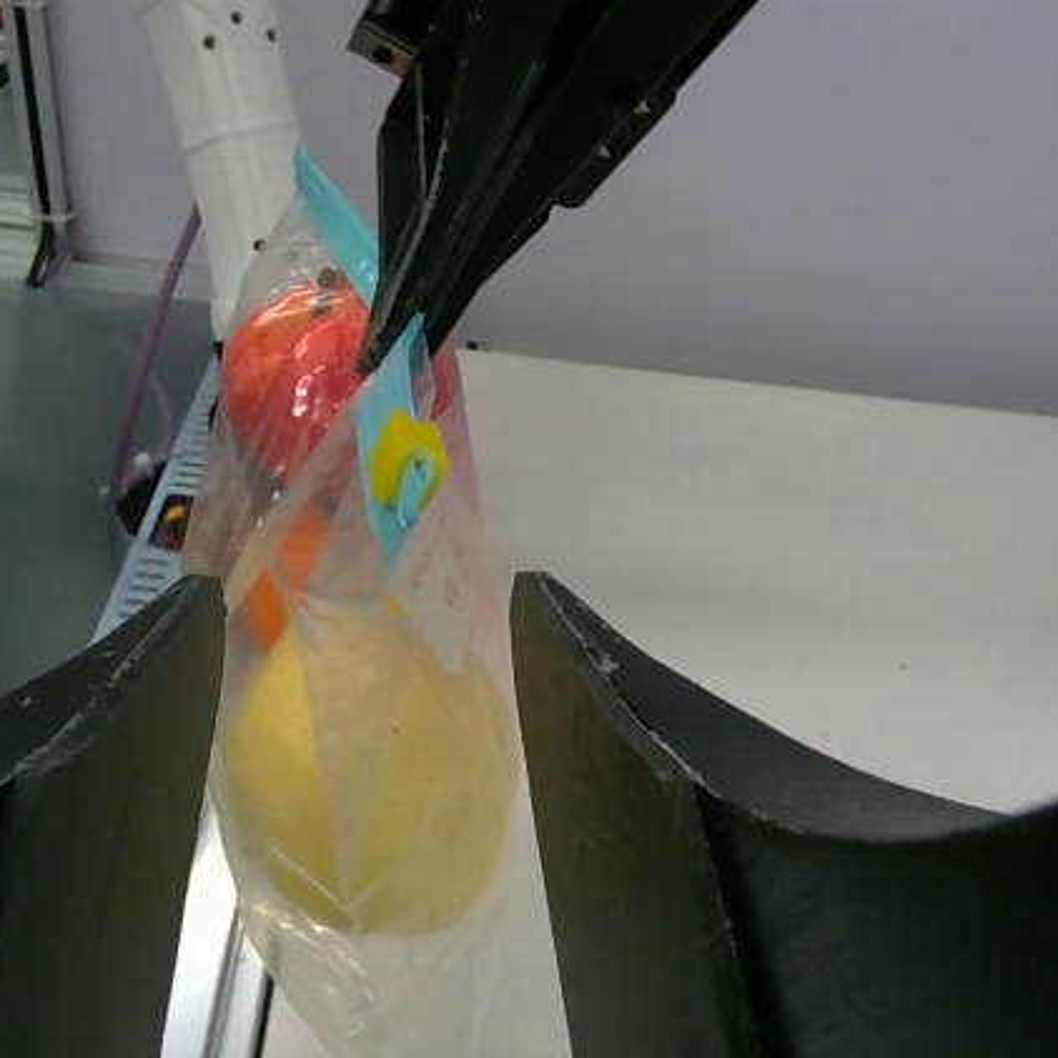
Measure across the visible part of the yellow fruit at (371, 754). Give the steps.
Real span ≈ 6.8 cm
Endpoints: (337, 929), (397, 629)
Span in the image = √((397 − 337)² + (929 − 629)²) = 306 px
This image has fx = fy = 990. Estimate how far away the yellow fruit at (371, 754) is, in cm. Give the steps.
Distance = focal length × real span ÷ span in the image = 990 × 6.8 ÷ 306 = 22.0 cm
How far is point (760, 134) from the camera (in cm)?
75.7
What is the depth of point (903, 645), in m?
0.591
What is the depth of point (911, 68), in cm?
71.7
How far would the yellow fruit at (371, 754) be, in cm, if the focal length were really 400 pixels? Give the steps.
Distance = focal length × real span ÷ span in the image = 400 × 6.8 ÷ 306 = 8.9 cm
